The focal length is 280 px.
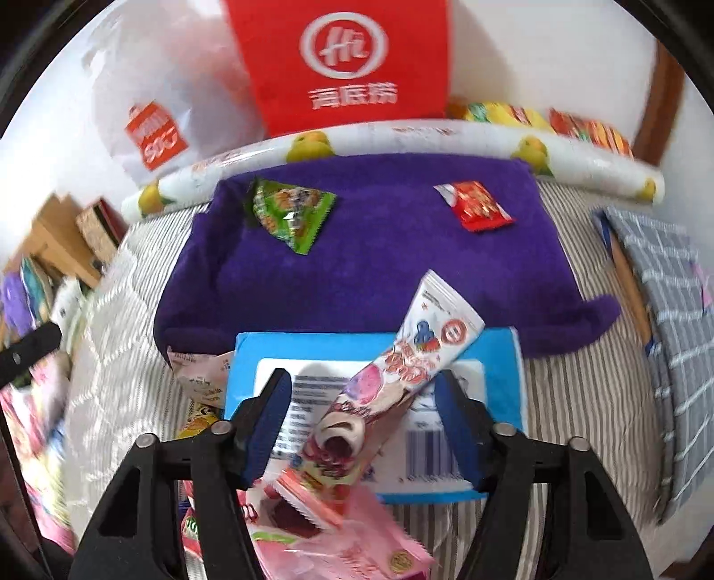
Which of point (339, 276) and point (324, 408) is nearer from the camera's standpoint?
point (324, 408)

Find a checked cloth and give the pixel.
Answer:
[669,312]

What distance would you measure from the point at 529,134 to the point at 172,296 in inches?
15.67

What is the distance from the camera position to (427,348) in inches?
4.70

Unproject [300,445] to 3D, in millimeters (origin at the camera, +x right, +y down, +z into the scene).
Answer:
(-29, 65, 112)

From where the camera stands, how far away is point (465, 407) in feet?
0.279

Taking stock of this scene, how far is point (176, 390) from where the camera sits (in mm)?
192

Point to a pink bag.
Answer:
(338, 536)

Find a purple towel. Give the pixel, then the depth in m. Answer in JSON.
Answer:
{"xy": [379, 250], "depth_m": 0.235}

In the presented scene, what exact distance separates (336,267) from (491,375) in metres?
0.155

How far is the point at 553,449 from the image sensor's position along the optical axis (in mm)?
62

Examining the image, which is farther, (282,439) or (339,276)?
(339,276)

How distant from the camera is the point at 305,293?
22.0cm

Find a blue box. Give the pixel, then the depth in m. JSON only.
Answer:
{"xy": [500, 357], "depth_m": 0.121}

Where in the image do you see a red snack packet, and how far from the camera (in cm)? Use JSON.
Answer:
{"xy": [475, 205], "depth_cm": 22.8}

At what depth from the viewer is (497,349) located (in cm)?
12.4

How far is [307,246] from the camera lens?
241mm

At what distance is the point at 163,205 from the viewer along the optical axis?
0.295 m

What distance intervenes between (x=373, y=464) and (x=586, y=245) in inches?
11.79

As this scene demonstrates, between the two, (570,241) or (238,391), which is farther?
(570,241)

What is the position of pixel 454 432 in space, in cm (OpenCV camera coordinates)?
(3.2, 4.5, 8.4)

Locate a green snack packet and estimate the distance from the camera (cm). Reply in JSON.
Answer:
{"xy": [289, 214], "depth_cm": 22.9}

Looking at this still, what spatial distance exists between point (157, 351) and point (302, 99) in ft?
1.037
